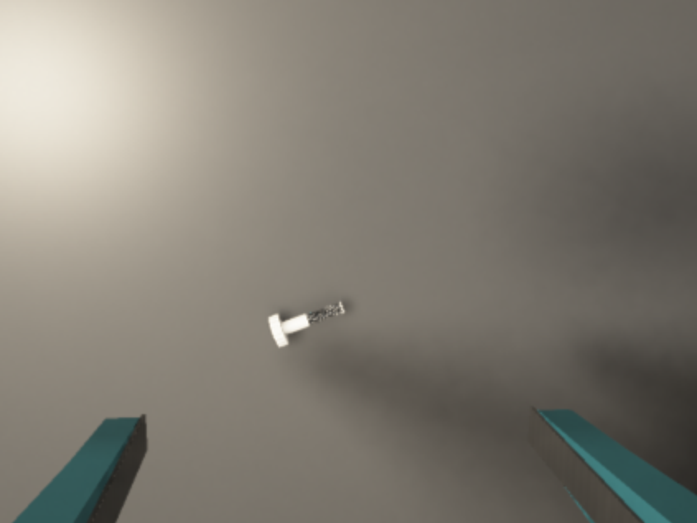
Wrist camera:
Q1. Give me the depth of the spot at pixel [369, 469].
A1. 7.2 inches

Q2. Report the depth value at the bolt @ [300, 322].
A2. 6.3 inches

Q3. The spot at pixel [70, 421] and the bolt @ [300, 322]: distance?
A3. 3.3 inches

Q4. If I'm looking through this camera, how far away is the spot at pixel [396, 380]?
A4. 7.0 inches

Q5. Estimate how far from the lens the spot at pixel [397, 274] is.
A5. 6.6 inches

Q6. what is distance of the spot at pixel [280, 348] to the camera
A6. 6.6 inches

